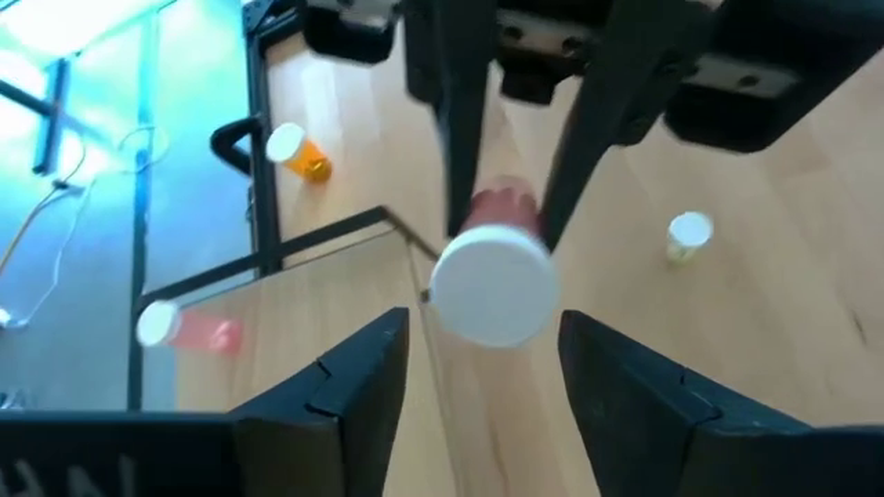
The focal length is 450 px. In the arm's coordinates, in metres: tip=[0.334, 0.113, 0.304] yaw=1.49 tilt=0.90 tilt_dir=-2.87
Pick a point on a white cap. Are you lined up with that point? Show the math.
White cap: pixel (495, 278)
Spot straight below the gripper: (487, 330)
Gap right in the picture ≈ 0.007 m
Gap up in the picture ≈ 0.007 m
Picture right, in the arm's axes = (cos(yaw), sin(yaw)) = (cos(1.49), sin(1.49)) = (0.081, 0.997)
Picture up, in the arm's axes = (-sin(yaw), cos(yaw)) = (-0.997, 0.081)
Move = gap right * picture right + gap up * picture up = 0.007 * (0.081, 0.997) + 0.007 * (-0.997, 0.081) = (-0.006, 0.008) m
Target = tip + move = (0.334, 0.113) + (-0.006, 0.008) = (0.328, 0.121) m
Length of the move = sqrt((-0.006)^2 + 0.008^2) = 0.010 m
Lined up (within 0.02 m)? 0.010 < 0.02, so yes
